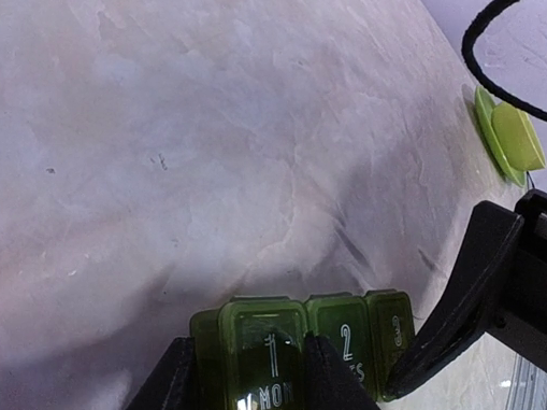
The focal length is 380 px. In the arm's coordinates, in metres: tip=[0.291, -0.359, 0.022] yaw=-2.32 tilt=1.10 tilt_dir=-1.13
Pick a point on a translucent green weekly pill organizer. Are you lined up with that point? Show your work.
Translucent green weekly pill organizer: pixel (249, 341)
Going straight down, the gripper lands at: (250, 351)
Offset right in the picture ~ -0.006 m
Offset up in the picture ~ 0.002 m
Picture right, in the arm's axes = (cos(yaw), sin(yaw)) = (cos(-2.32), sin(-2.32)) = (-0.681, -0.732)
Picture up, in the arm's axes = (-sin(yaw), cos(yaw)) = (0.732, -0.681)
Move = offset right * picture right + offset up * picture up = -0.006 * (-0.681, -0.732) + 0.002 * (0.732, -0.681) = (0.006, 0.003) m
Target = tip + move = (0.291, -0.359) + (0.006, 0.003) = (0.297, -0.356) m
Length of the move = sqrt(0.006**2 + 0.003**2) = 0.007 m
Lined up (within 0.02 m)? 0.007 < 0.02, so yes
